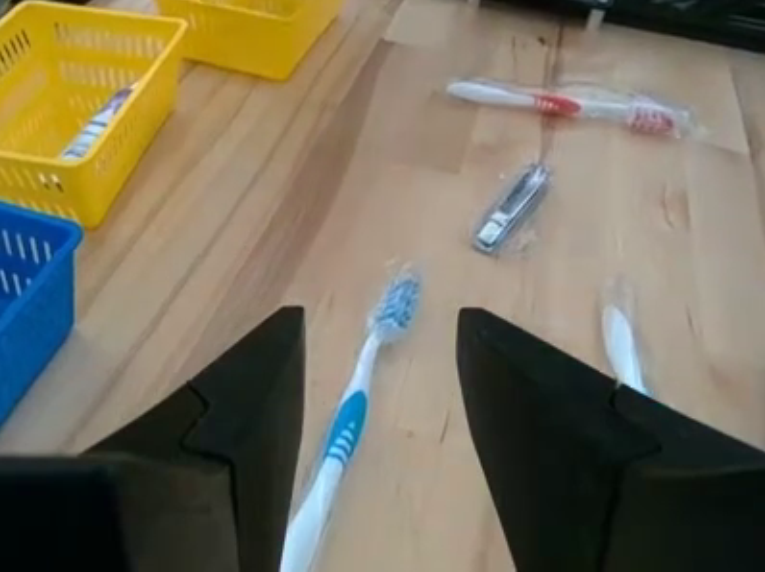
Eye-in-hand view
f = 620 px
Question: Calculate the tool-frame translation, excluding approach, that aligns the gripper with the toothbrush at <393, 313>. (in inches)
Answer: Move 0.8 inches right and 3.2 inches down.

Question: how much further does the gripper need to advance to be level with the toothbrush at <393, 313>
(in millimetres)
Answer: 165 millimetres more.

